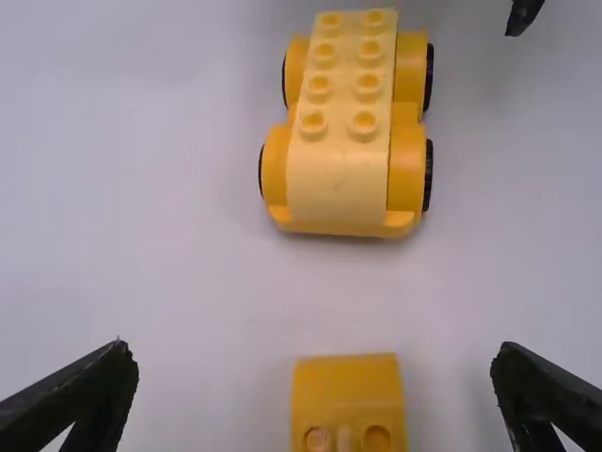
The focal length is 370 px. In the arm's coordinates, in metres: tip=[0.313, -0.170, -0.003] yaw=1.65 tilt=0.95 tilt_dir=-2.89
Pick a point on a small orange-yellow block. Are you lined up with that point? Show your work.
Small orange-yellow block: at (346, 391)
Where the gripper would land, going straight down: (323, 369)
Error right in the picture ≈ 0.007 m
Error up in the picture ≈ -0.007 m
Picture right, in the arm's axes = (cos(yaw), sin(yaw)) = (cos(1.65), sin(1.65)) = (-0.079, 0.997)
Picture up, in the arm's axes = (-sin(yaw), cos(yaw)) = (-0.997, -0.079)
Move = error right × picture right + error up × picture up = 0.007 × (-0.079, 0.997) + (-0.007) × (-0.997, -0.079) = (0.006, 0.008) m
Target = tip + move = (0.313, -0.170) + (0.006, 0.008) = (0.319, -0.162) m
Length of the move = √(0.006² + 0.008²) = 0.010 m
Lined up (within 0.02 m)? 0.010 < 0.02, so yes
